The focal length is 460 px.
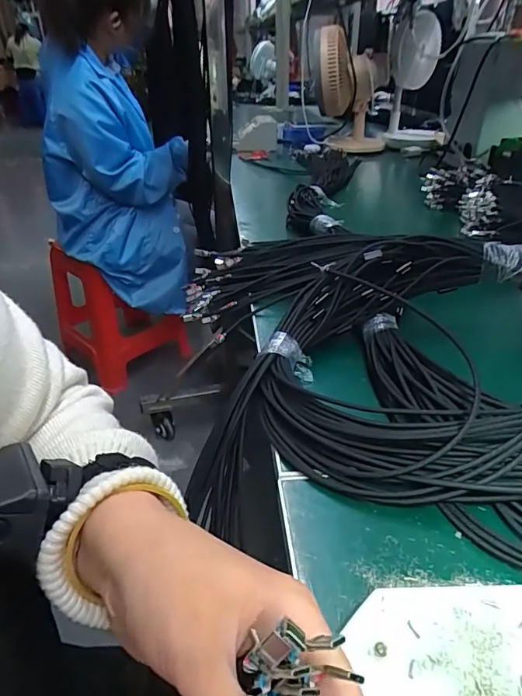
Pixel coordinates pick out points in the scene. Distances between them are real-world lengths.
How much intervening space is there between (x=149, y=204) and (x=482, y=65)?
3.122 ft

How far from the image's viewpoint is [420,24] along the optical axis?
1.178 metres

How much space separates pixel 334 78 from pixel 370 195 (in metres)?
0.363

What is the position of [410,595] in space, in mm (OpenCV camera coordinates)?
(79, 131, 242)

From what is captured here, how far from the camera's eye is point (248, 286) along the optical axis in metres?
0.600

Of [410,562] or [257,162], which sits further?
[257,162]

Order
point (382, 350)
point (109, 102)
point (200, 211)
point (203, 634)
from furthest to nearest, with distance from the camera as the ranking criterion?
point (200, 211), point (109, 102), point (382, 350), point (203, 634)

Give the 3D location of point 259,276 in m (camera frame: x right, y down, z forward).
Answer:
(-0.002, -0.096, 0.612)

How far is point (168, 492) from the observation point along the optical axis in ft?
0.743

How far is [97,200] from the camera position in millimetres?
1441

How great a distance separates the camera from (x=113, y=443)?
25.9 cm

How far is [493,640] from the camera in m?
0.223

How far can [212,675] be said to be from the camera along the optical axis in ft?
0.472

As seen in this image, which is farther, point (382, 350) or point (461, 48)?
point (461, 48)

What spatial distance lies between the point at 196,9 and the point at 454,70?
0.661 metres

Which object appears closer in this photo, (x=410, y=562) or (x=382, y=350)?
(x=410, y=562)

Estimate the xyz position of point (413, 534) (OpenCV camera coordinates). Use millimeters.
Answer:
(96, 117, 287)

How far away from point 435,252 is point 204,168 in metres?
1.244

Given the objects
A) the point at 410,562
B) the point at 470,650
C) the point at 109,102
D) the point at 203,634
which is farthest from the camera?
the point at 109,102

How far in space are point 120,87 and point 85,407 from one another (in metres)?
1.315

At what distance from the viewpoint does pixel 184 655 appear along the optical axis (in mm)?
146

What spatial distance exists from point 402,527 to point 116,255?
1343 mm

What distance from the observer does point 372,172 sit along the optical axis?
1.326 metres
